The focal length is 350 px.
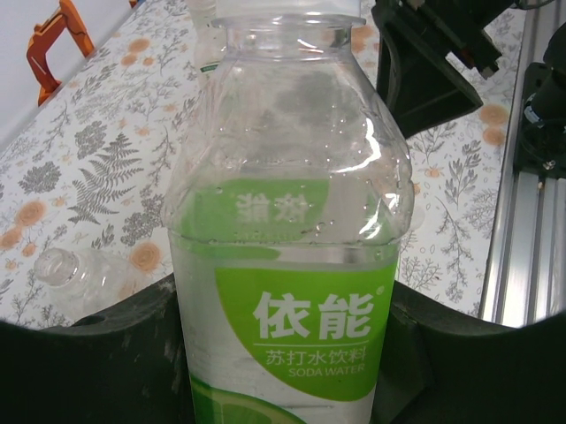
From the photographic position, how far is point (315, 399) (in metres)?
0.081

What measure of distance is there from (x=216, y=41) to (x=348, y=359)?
1.278 feet

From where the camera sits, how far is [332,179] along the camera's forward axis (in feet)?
0.221

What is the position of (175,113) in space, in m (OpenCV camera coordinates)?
(-0.164, -0.156, 0.544)

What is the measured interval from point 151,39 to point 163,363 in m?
0.703

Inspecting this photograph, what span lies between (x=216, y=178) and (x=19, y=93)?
27.43 inches

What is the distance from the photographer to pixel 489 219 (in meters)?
0.408

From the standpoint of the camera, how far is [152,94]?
1.871 ft

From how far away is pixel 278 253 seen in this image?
0.067 metres

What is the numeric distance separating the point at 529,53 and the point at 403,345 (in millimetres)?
642

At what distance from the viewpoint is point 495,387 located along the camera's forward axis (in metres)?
0.046

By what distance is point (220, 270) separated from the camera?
7.0cm

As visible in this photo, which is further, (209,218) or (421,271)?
(421,271)

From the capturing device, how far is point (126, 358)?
6.1 cm

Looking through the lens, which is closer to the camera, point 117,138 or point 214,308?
point 214,308

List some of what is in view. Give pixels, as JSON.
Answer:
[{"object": "green-labelled soda-water bottle", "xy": [292, 222]}]

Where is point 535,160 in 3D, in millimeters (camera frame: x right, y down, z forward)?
(319, -66, 428)
